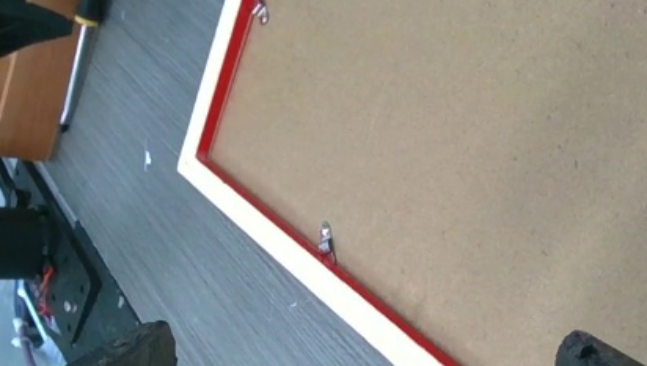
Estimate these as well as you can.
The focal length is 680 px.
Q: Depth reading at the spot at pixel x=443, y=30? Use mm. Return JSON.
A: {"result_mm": 295}
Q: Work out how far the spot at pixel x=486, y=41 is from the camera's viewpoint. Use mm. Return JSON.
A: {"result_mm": 279}
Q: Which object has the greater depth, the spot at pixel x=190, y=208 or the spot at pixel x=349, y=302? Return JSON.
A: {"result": "spot at pixel x=190, y=208"}
